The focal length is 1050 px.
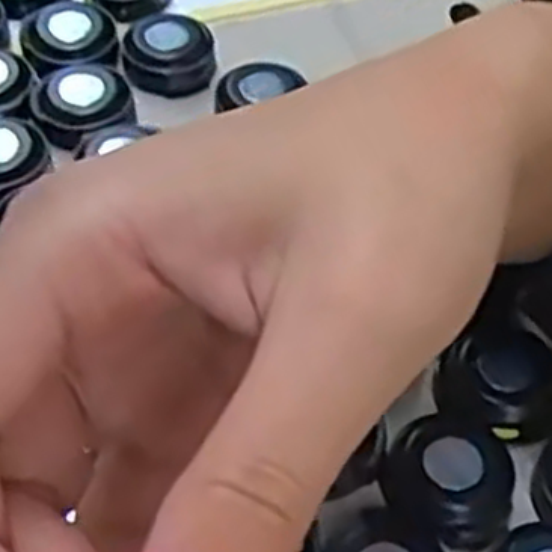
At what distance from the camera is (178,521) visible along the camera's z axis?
14.4cm

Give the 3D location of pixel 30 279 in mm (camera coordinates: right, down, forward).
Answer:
(-36, 1, 154)

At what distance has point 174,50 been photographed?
1.099 ft

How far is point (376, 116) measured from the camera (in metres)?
0.177

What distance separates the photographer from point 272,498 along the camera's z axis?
0.145m

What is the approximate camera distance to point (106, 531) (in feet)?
0.676

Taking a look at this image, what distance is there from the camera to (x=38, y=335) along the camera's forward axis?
6.05 inches

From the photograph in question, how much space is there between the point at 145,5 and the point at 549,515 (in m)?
0.215

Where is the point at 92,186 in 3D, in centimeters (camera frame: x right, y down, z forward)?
(-2.8, -1.4, 16.1)

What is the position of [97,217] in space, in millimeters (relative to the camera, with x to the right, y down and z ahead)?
(-27, -9, 159)

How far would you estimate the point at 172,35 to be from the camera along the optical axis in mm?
337

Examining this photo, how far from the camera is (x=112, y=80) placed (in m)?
0.325

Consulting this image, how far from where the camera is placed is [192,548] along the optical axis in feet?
0.467
